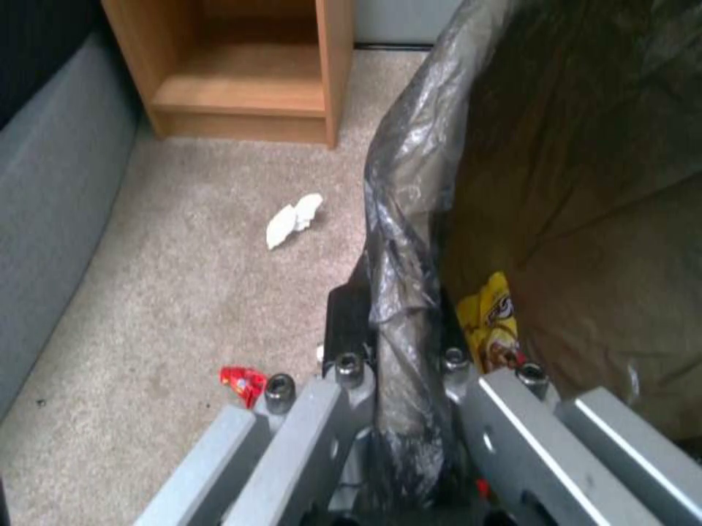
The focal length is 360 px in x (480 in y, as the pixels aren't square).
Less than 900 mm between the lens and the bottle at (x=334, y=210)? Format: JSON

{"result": null}

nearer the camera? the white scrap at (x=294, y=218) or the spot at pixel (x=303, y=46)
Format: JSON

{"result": "white scrap at (x=294, y=218)"}

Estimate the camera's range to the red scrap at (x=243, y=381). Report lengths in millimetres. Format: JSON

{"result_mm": 511}

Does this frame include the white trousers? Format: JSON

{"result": false}

